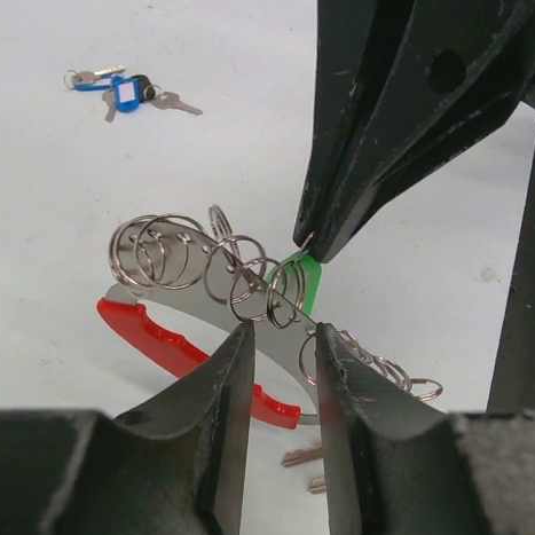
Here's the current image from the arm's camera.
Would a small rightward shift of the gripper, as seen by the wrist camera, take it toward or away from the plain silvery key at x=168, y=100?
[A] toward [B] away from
B

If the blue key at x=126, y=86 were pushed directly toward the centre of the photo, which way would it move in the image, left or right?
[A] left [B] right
B

